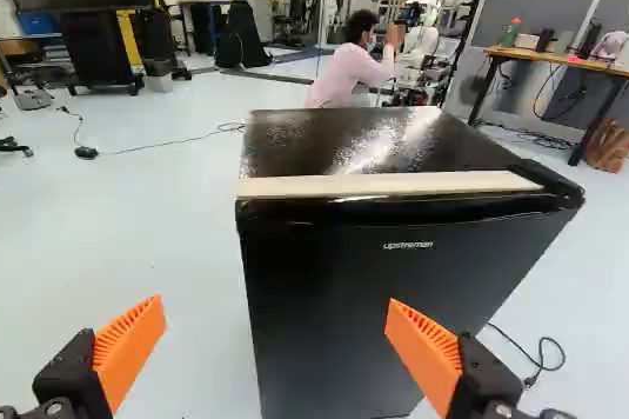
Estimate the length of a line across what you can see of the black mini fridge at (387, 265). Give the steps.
Actual size ~ 45.4 cm
Edges: (243, 268), (535, 262)
Size in the image = sqrt((535 - 243)**2 + (268 - 262)**2) = 292 px
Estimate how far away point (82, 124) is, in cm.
292.9
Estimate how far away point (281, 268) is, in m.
0.415
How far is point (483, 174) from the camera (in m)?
0.416
